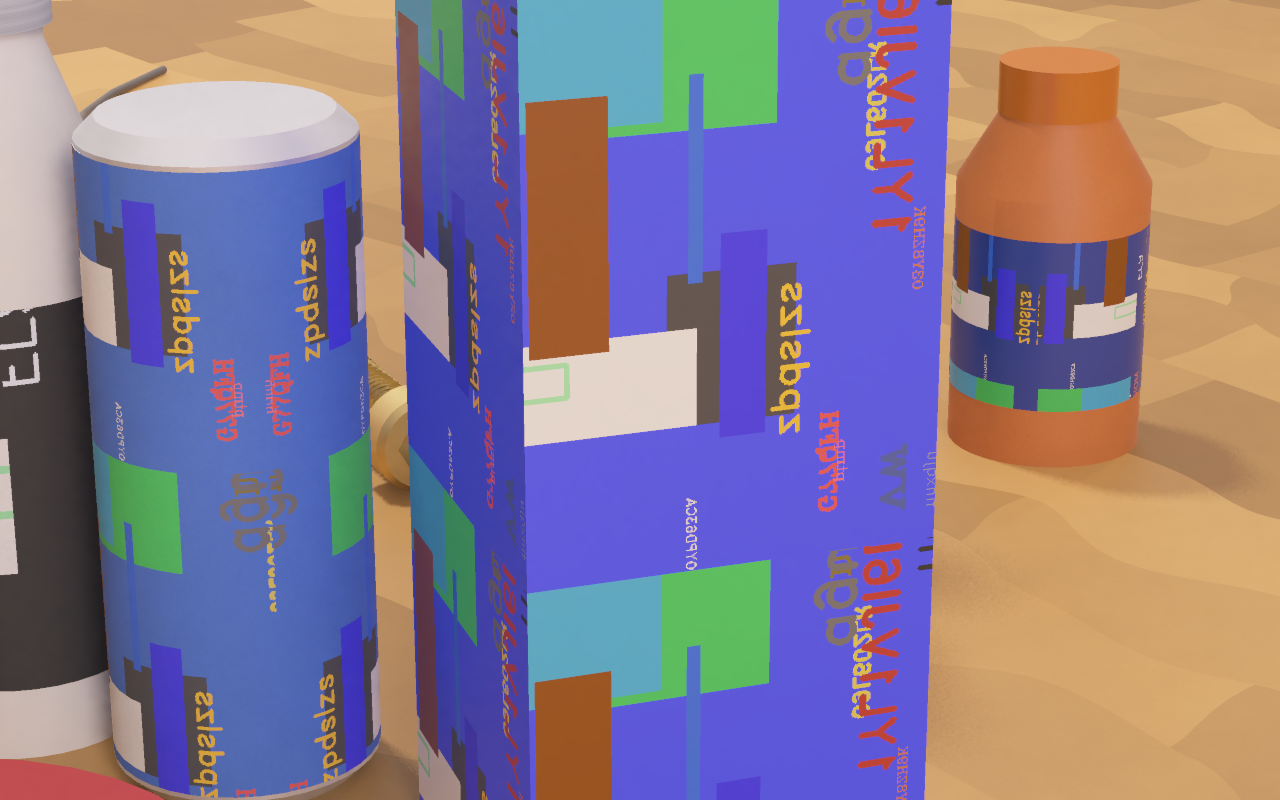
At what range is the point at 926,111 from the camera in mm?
462

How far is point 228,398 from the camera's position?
53.1 centimetres

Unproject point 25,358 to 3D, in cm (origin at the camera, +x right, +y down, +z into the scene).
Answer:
(-11.8, -0.8, 55.8)

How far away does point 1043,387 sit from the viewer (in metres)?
0.731

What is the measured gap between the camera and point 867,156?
0.461 meters

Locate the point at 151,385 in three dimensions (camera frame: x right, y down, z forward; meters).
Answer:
(-0.090, -0.003, 0.532)

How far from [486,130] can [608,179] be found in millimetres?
23

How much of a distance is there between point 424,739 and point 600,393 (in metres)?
0.113

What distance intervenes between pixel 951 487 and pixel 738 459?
262 mm

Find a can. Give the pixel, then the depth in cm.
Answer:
[231,436], 53.4 cm

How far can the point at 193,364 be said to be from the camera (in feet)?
1.735

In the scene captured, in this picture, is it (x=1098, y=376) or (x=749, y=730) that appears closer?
(x=749, y=730)

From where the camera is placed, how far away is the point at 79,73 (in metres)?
1.149

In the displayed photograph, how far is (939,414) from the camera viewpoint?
77.5cm

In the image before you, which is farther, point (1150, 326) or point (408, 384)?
point (1150, 326)

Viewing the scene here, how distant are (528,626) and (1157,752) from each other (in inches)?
6.87

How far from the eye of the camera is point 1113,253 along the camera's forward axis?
28.43 inches

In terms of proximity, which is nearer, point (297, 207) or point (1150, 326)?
point (297, 207)
